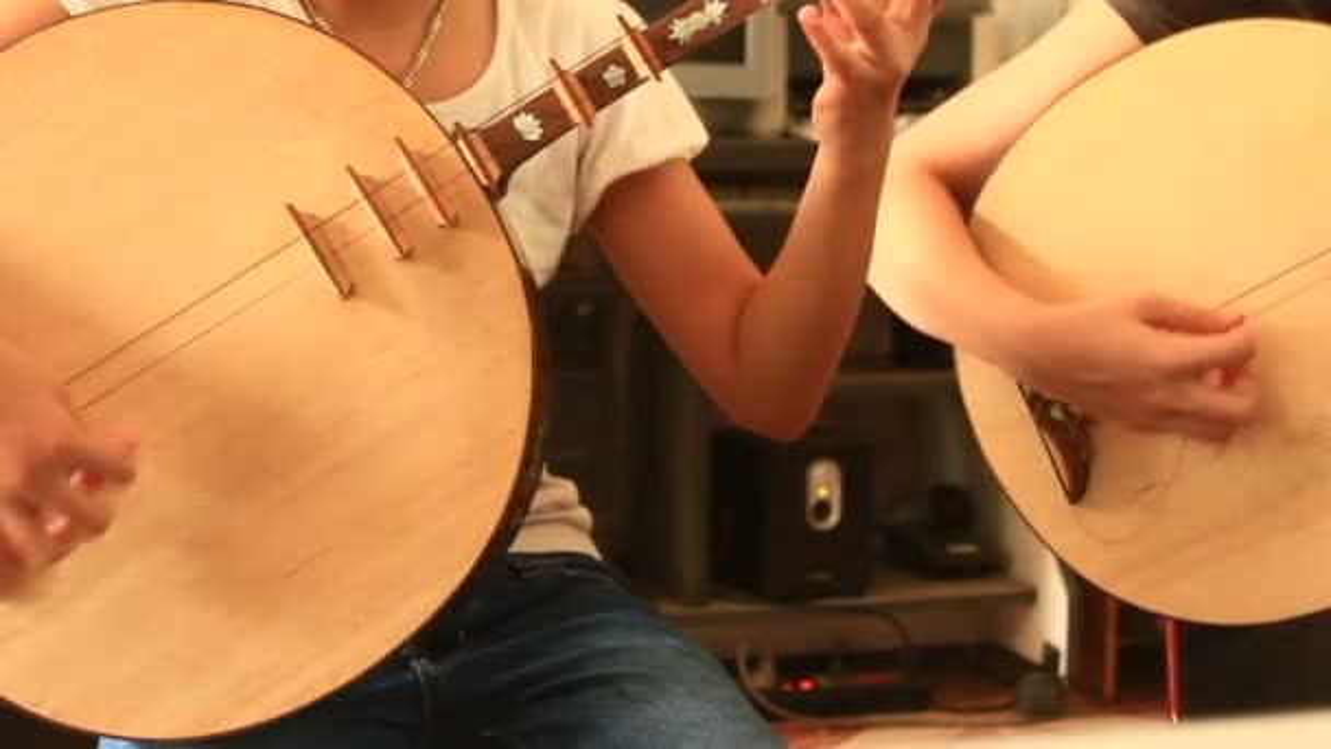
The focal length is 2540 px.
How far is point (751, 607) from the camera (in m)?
3.16
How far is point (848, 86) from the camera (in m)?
1.81
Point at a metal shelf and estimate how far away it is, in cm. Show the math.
Location: (876, 596)
Opposite edges: (657, 609), (1034, 588)
Apparent size = √((1034 - 657)² + (609 - 588)²) = 378 px
Actual size ≈ 48.5 cm
Depth = focal length · actual size / apparent size = 2540 · 48.5 / 378 = 325.9 cm
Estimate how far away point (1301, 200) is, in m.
1.95
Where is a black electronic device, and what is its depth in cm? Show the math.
Location: (791, 515)
Opposite edges: (712, 445), (867, 581)
Apparent size = √((867 - 712)² + (581 - 445)²) = 206 px
Actual size ≈ 25.8 cm
Depth = focal length · actual size / apparent size = 2540 · 25.8 / 206 = 318.1 cm
